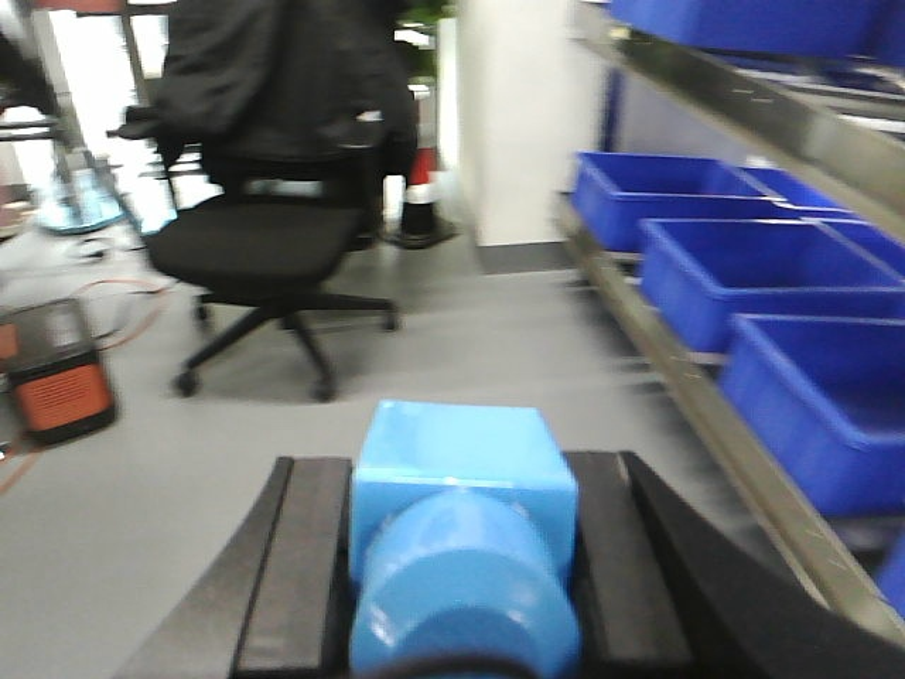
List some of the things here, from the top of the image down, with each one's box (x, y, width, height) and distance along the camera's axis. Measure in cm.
- black jacket: [154, 0, 263, 174]; 184.8 cm
- metal shelf rack: [557, 3, 348, 642]; 95.5 cm
- black office chair: [144, 123, 256, 279]; 170.6 cm
- blue plastic bin: [573, 151, 215, 101]; 175.4 cm
- blue plastic bin: [641, 219, 264, 133]; 137.5 cm
- orange and black box: [0, 298, 116, 146]; 166.4 cm
- blue plastic bin: [720, 317, 185, 199]; 133.2 cm

